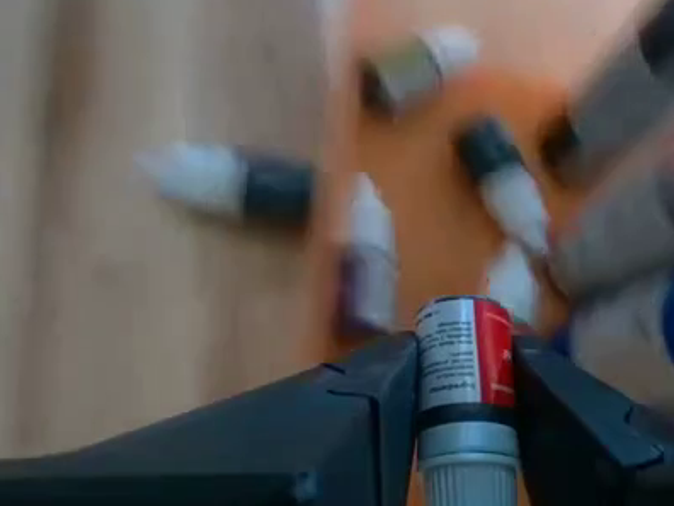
1. hey which is further back, the red-labelled bottle at (460,355) or the point at (19,161)
the point at (19,161)
2. Checking: how far is the grey cap at (460,464) from the point at (74,203)?
134 millimetres
3. Is the grey cap at (460,464) nearer to the point the photo was taken from than the point at (74,203)? Yes or no?
yes
4. Is the point at (276,24) less than 100 millimetres from the camera? Yes or no?
no
5. What's the distance to the point at (39,247) from the camera position?
163 millimetres
6. Given 80 millimetres, is the point at (446,154) nearer the camera than that? Yes or no?
no
7. Work out how far the point at (28,31) is from the red-labelled bottle at (460,355).
172 millimetres
